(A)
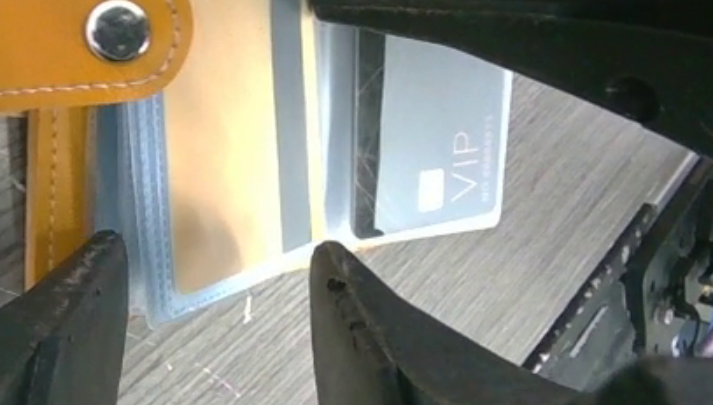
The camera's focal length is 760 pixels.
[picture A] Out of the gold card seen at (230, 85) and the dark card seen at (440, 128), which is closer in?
gold card
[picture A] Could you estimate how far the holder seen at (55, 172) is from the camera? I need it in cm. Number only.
13.1
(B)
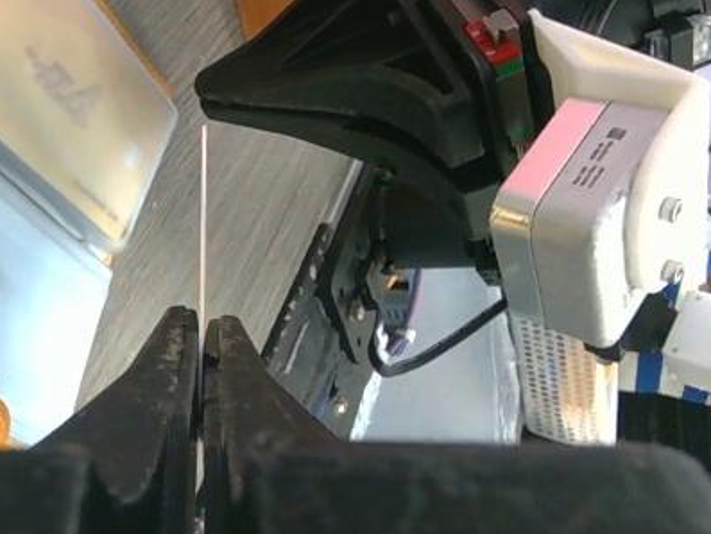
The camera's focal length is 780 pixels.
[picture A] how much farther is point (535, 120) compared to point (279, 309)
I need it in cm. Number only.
9.7
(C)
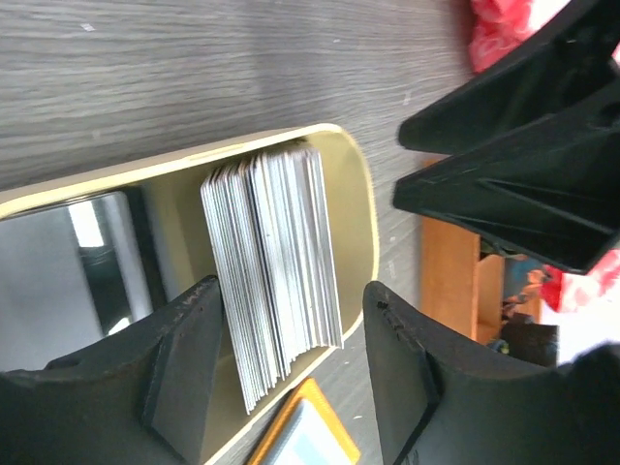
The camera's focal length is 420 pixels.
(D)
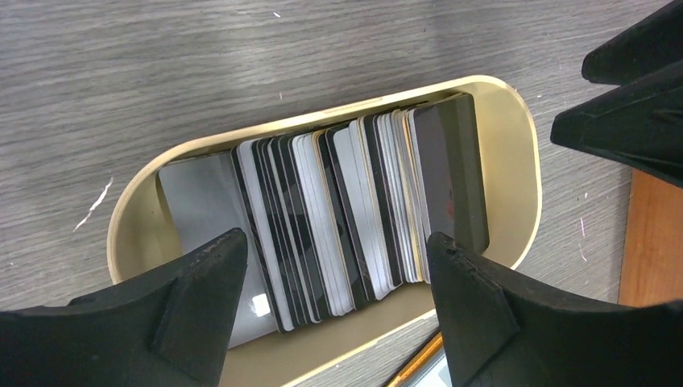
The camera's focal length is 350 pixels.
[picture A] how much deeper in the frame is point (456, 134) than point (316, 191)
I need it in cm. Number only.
3.2
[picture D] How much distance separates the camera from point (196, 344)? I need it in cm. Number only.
9.7
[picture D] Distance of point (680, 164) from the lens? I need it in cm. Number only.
12.0
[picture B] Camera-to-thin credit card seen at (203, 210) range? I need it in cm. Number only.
32.3
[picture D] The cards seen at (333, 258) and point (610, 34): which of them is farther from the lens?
point (610, 34)
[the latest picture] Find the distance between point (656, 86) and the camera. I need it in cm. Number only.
11.0
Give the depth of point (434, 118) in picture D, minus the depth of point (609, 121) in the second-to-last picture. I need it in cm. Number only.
3.1
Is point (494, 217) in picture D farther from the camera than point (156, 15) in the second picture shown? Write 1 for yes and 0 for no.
0
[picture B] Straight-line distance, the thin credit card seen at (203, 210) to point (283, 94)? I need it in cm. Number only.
8.6
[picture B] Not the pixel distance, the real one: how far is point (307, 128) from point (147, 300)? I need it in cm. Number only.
8.8
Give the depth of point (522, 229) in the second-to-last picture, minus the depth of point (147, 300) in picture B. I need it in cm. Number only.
-11.3
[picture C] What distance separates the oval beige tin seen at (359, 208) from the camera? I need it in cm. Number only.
21.6
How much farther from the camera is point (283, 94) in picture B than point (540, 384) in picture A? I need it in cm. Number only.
17.2
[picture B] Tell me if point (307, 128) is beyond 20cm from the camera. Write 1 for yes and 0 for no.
1
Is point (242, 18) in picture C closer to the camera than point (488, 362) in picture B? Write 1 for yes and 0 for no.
1
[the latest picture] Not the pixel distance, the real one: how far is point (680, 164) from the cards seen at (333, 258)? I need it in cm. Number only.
13.3
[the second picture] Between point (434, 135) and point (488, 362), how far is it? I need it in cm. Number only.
67.6
